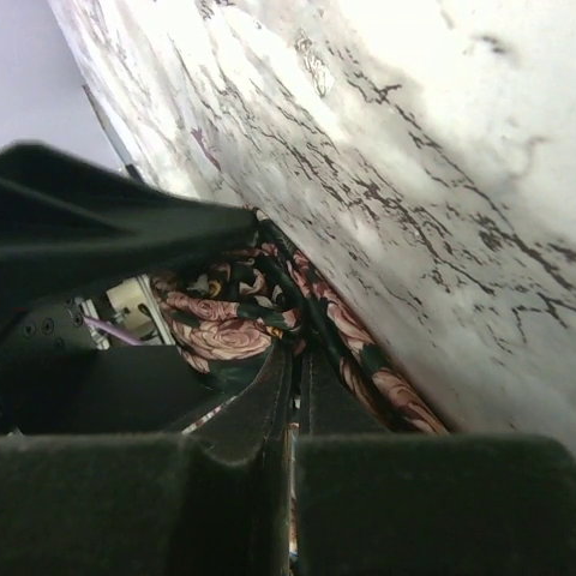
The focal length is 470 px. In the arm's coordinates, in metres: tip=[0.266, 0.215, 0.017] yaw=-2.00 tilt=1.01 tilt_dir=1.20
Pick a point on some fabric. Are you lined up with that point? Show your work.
Fabric: pixel (252, 299)
Spot straight below the gripper: (304, 352)
Gap right in the picture ≈ -0.015 m
Gap up in the picture ≈ 0.018 m
Picture right, in the arm's axes = (cos(yaw), sin(yaw)) = (cos(-2.00), sin(-2.00)) = (-0.416, -0.909)
Picture up, in the arm's axes = (-sin(yaw), cos(yaw)) = (0.909, -0.416)
Move = gap right * picture right + gap up * picture up = -0.015 * (-0.416, -0.909) + 0.018 * (0.909, -0.416) = (0.023, 0.006) m
Target = tip + move = (0.266, 0.215) + (0.023, 0.006) = (0.289, 0.221) m
Distance to move = sqrt(0.023^2 + 0.006^2) = 0.024 m
Lined up (within 0.02 m)? 0.024 >= 0.02, so no
